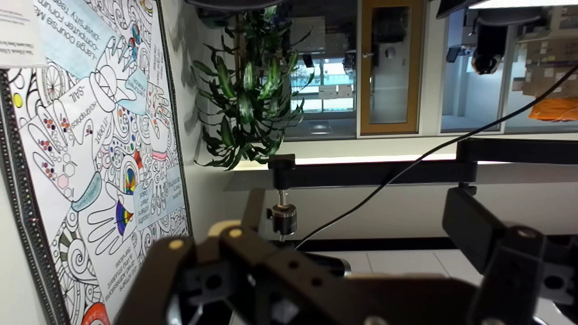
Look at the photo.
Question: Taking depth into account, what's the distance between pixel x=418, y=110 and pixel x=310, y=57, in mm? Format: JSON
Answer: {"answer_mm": 1679}

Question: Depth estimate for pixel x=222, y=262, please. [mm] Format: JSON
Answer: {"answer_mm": 112}

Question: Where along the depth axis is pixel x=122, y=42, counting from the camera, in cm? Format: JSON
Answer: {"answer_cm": 149.5}

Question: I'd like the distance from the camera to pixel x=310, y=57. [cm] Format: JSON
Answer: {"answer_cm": 473.2}

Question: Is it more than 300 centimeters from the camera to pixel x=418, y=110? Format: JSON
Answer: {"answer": true}

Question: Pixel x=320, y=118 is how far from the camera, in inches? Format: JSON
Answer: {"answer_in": 193.5}

